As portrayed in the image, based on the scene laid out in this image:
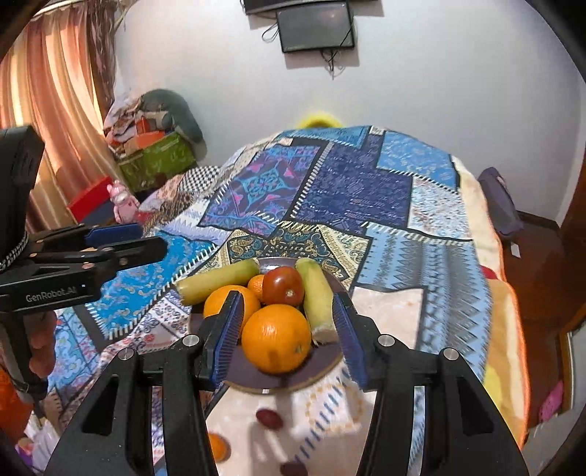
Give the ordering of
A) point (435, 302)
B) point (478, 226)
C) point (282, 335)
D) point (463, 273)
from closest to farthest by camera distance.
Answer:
1. point (282, 335)
2. point (435, 302)
3. point (463, 273)
4. point (478, 226)

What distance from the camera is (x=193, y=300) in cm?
24.7

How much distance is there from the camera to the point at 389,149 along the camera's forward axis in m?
0.481

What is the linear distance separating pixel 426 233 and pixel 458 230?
6.9cm

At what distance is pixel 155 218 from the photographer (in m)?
0.799

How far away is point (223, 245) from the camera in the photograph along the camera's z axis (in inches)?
15.24

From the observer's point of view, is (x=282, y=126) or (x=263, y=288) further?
(x=282, y=126)

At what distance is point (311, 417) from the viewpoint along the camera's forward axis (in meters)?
0.165

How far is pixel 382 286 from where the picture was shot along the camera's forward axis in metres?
0.266

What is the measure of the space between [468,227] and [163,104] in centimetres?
175.1

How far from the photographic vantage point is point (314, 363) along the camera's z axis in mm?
204

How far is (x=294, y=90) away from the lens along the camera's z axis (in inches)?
43.85

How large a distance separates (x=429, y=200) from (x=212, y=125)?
1.516m

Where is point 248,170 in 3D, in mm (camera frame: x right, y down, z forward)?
(-92, -175, 524)

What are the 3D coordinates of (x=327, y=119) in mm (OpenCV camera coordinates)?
(243, -728, 1185)

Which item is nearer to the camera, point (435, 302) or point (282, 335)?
point (282, 335)

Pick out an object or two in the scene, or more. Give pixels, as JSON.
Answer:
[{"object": "small screen", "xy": [314, 26]}]

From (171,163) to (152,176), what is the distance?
168 millimetres
